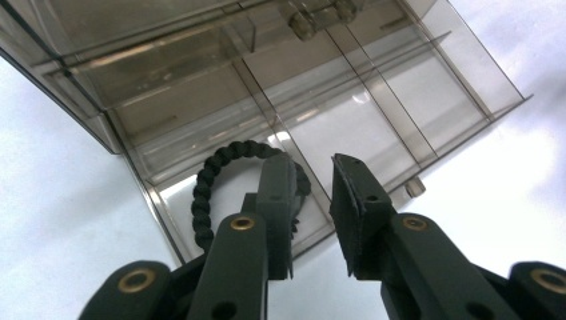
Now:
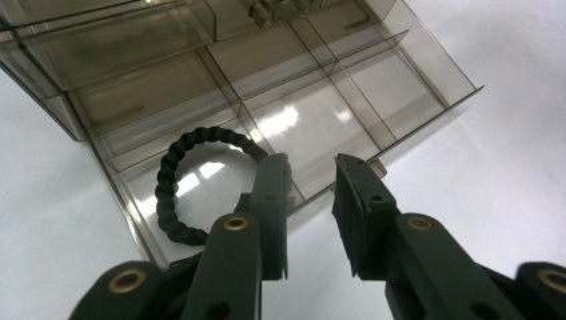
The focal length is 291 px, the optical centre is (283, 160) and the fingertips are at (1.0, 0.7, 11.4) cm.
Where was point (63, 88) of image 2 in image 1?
[103, 108]
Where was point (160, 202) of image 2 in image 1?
[197, 219]
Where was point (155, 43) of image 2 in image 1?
[191, 59]
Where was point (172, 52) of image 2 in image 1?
[207, 66]
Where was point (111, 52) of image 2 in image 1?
[149, 72]
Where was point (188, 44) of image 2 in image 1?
[224, 57]
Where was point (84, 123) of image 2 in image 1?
[120, 136]
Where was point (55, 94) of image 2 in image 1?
[95, 113]
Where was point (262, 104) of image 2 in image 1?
[295, 113]
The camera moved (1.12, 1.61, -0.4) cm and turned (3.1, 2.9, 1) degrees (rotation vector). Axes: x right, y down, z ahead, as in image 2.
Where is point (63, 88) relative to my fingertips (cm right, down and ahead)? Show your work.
Match in image 1: (103, 108)
Lens distortion: small
Without the rotation = (103, 108) rotated by (-3.1, -2.9, -1) degrees = (83, 126)
Disparity in y = 126 - 88 = 38 px
Pixels from centre = 126 - 160 = -34 px
Depth = (focal length * move down - pixels from centre * move ahead) / disparity = (291 * 1.61 - (-34) * (-0.4)) / 38 = (468.51 - 13.6) / 38 = 454.91 / 38 = 12.0 cm
Right of the camera = (x - centre x) * depth / focal length = (63 - 283) * 12.0 / 291 = -9.1 cm
Down from the camera = (y - centre y) * depth / focal length = (88 - 160) * 12.0 / 291 = -3.0 cm
From the fingertips = (right, down, depth) - fingertips = (-9.1, -3.0, 12.0) - (1.0, 0.7, 11.4) = (-10.1, -3.7, 0.6) cm
Between the fingers? no
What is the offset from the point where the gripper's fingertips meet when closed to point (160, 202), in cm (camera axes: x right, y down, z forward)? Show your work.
Match in image 1: (197, 219)
Lens distortion: small
Without the rotation = (197, 219) rotated by (-3.1, -2.9, -1) degrees = (181, 238)
Disparity in y = 238 - 202 = 36 px
Pixels from centre = 238 - 160 = 78 px
Depth = (focal length * move down - pixels from centre * move ahead) / disparity = (291 * 1.61 - 78 * (-0.4)) / 36 = (468.51 - (-31.2)) / 36 = 499.71 / 36 = 13.9 cm
Right of the camera = (x - centre x) * depth / focal length = (160 - 283) * 13.9 / 291 = -5.9 cm
Down from the camera = (y - centre y) * depth / focal length = (202 - 160) * 13.9 / 291 = 2.0 cm
From the fingertips = (right, down, depth) - fingertips = (-5.9, 2.0, 13.9) - (1.0, 0.7, 11.4) = (-6.9, 1.3, 2.5) cm
Between the fingers? no
